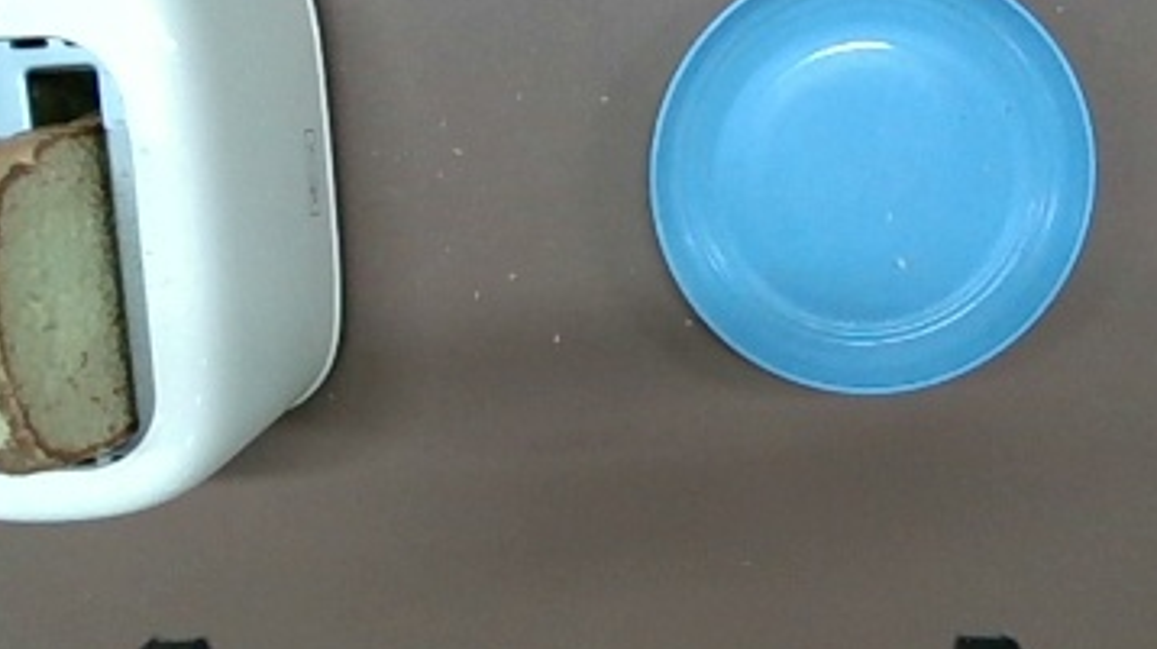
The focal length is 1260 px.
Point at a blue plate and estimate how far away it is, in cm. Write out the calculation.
Location: (874, 137)
Edges: (651, 172), (1093, 172)
Apparent span = 1093 - 651 = 442 px
True span ~ 19.8 cm
Distance = focal length * true span / apparent span = 1260 * 19.8 / 442 = 56.4 cm
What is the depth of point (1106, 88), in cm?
57.5
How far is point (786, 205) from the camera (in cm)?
57.8
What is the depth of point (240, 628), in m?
0.61
